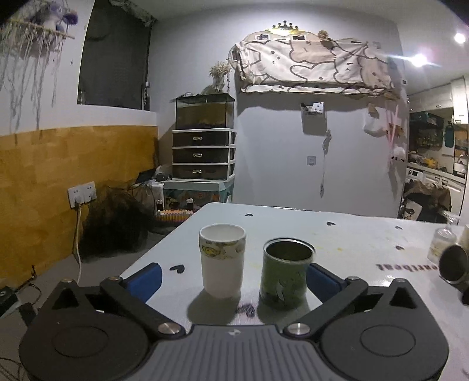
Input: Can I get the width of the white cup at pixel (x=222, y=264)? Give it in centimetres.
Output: Somewhere near 5.9 centimetres.
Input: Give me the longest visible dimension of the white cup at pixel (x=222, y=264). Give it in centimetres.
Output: 11.3 centimetres or so.
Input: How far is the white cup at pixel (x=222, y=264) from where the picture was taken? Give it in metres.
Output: Somewhere near 0.281 metres.
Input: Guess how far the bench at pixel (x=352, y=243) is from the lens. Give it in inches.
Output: That's 19.0 inches.
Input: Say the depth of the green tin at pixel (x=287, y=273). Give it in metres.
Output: Maybe 0.270 metres.
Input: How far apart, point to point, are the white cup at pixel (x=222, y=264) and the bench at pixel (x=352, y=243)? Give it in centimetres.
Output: Close to 36.6 centimetres.
